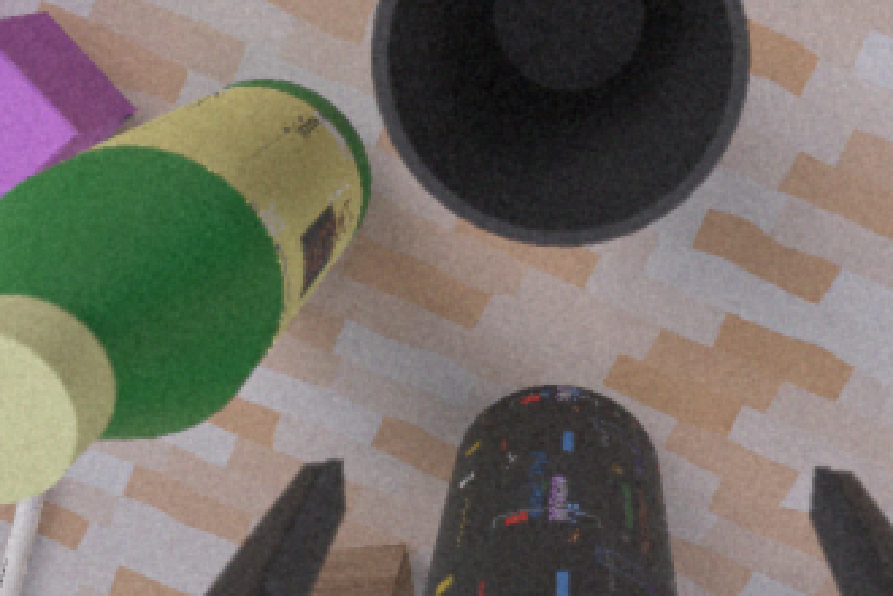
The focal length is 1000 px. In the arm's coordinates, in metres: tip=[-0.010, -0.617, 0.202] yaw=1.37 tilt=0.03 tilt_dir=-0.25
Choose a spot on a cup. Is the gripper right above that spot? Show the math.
Cup: at (561, 55)
Where the gripper would land: (581, 184)
Offset right in the image ≈ -0.007 m
Offset up in the image ≈ 0.037 m
Image right, in the arm's axes = (cos(yaw), sin(yaw)) = (cos(1.37), sin(1.37)) = (0.199, 0.980)
Image up, in the arm's axes = (-sin(yaw), cos(yaw)) = (-0.980, 0.199)
Move = offset right · image right + offset up · image up = -0.007 · (0.199, 0.980) + 0.037 · (-0.980, 0.199) = (-0.038, 0.001) m
Goal = tip + move = (-0.010, -0.617) + (-0.038, 0.001) = (-0.048, -0.616) m
Distance to move = √((-0.038)² + 0.001²) = 0.038 m
Lined up (within 0.02 m)? 0.038 ≥ 0.02, so no
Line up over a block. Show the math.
Block: at (9, 104)
Where the gripper would land: (581, 184)
Offset right in the image ≈ -0.147 m
Offset up in the image ≈ 0.028 m
Image right, in the arm's axes = (cos(yaw), sin(yaw)) = (cos(1.37), sin(1.37)) = (0.199, 0.980)
Image up, in the arm's axes = (-sin(yaw), cos(yaw)) = (-0.980, 0.199)
Move = offset right · image right + offset up · image up = -0.147 · (0.199, 0.980) + 0.028 · (-0.980, 0.199) = (-0.057, -0.138) m
Goal = tip + move = (-0.010, -0.617) + (-0.057, -0.138) = (-0.067, -0.755) m
Distance to move = √((-0.057)² + (-0.138)²) = 0.149 m
Lined up before moving (within 0.02 m)? 0.149 ≥ 0.02, so no
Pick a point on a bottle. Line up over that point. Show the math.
Bottle: at (128, 288)
Where the gripper would land: (581, 184)
Offset right in the image ≈ -0.078 m
Offset up in the image ≈ 0.013 m (as if seen from straight overhead; perspective puts the point's pixel below the landing spot)
Image right, in the arm's axes = (cos(yaw), sin(yaw)) = (cos(1.37), sin(1.37)) = (0.199, 0.980)
Image up, in the arm's axes = (-sin(yaw), cos(yaw)) = (-0.980, 0.199)
Move = offset right · image right + offset up · image up = -0.078 · (0.199, 0.980) + 0.013 · (-0.980, 0.199) = (-0.028, -0.074) m
Goal = tip + move = (-0.010, -0.617) + (-0.028, -0.074) = (-0.038, -0.691) m
Distance to move = √((-0.028)² + (-0.074)²) = 0.079 m
Lined up before moving (within 0.02 m)? 0.079 ≥ 0.02, so no
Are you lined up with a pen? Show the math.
Pen: at (17, 559)
Where the gripper would land: (581, 184)
Offset right in the image ≈ -0.185 m
Offset up in the image ≈ -0.128 m
Image right, in the arm's axes = (cos(yaw), sin(yaw)) = (cos(1.37), sin(1.37)) = (0.199, 0.980)
Image up, in the arm's axes = (-sin(yaw), cos(yaw)) = (-0.980, 0.199)
Move = offset right · image right + offset up · image up = -0.185 · (0.199, 0.980) + (-0.128) · (-0.980, 0.199) = (0.089, -0.207) m
Goal = tip + move = (-0.010, -0.617) + (0.089, -0.207) = (0.079, -0.824) m
Distance to move = √(0.089² + (-0.207)²) = 0.225 m
Lined up (within 0.02 m)? 0.225 ≥ 0.02, so no
